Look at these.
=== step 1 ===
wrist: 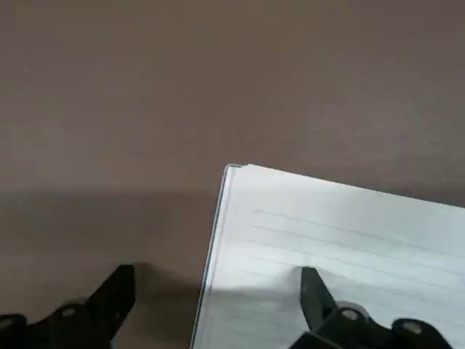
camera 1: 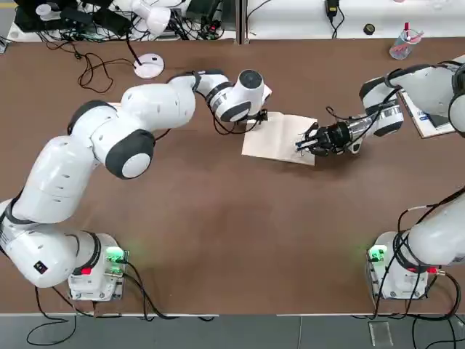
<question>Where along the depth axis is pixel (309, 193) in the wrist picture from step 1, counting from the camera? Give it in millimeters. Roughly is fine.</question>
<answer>142</answer>
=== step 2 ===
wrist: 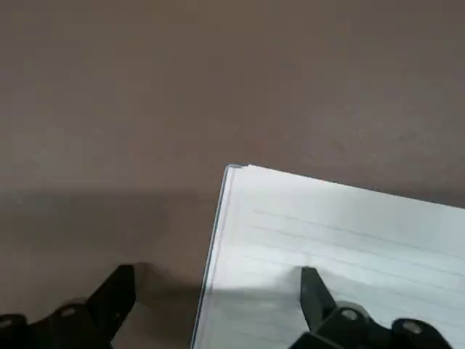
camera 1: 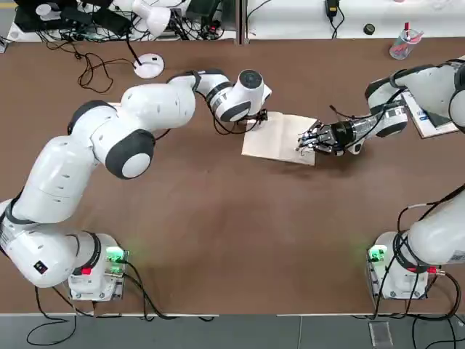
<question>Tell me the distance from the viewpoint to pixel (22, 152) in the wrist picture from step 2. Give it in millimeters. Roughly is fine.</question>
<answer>154</answer>
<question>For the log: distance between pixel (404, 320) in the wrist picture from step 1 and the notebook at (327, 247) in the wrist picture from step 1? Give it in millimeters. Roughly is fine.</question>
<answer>52</answer>
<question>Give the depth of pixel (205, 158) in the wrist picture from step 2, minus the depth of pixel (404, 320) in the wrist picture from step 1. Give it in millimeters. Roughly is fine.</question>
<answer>58</answer>
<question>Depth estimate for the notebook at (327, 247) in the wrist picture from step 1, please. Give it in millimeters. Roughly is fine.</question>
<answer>142</answer>
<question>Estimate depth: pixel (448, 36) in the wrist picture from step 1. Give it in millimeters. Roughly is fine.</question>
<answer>144</answer>
